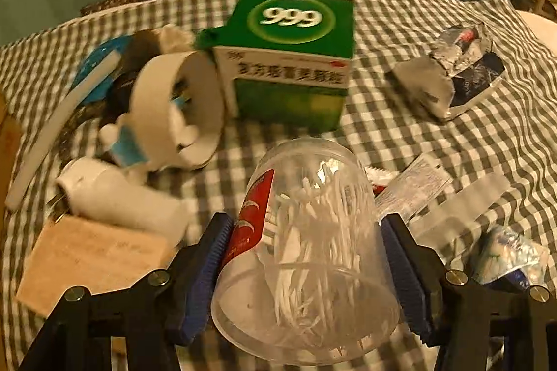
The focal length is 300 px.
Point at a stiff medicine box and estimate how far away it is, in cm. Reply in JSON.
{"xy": [283, 52], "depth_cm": 17.8}
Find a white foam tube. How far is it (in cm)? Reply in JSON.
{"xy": [108, 63], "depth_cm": 24.0}
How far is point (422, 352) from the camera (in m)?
0.140
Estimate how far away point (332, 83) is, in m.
0.195
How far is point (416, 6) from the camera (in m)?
0.370
